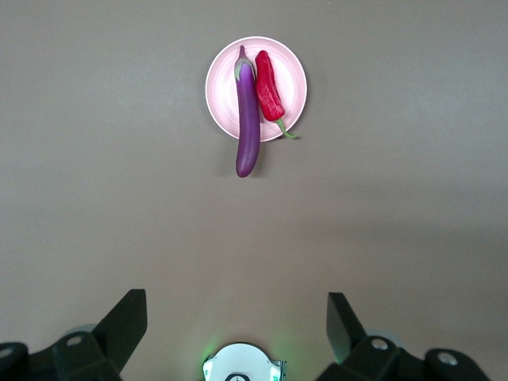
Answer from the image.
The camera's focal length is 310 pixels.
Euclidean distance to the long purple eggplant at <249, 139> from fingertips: 44.4 centimeters
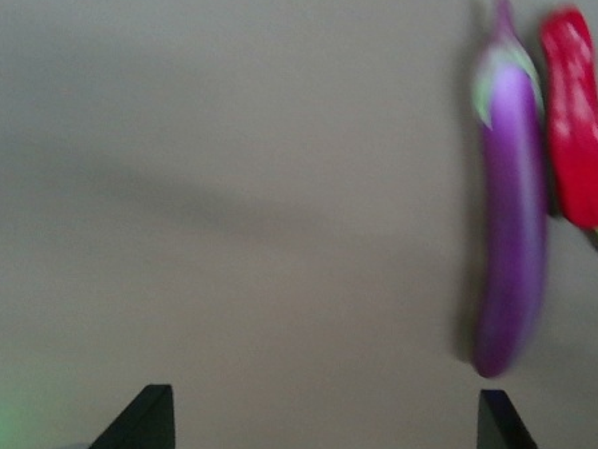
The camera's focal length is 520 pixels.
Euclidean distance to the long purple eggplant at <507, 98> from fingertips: 21.3 centimeters
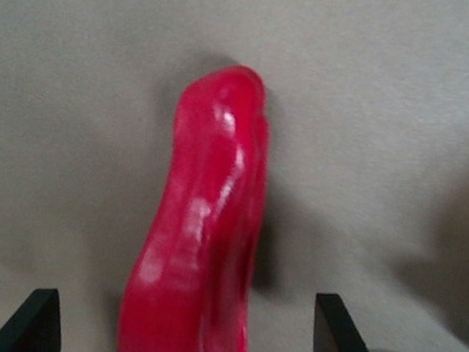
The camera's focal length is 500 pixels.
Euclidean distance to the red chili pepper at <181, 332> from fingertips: 3.0 centimeters
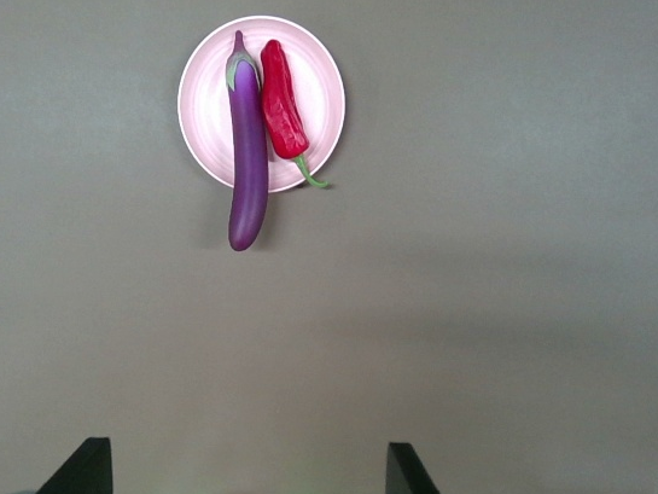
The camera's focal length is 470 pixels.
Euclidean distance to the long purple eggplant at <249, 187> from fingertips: 41.3 centimeters
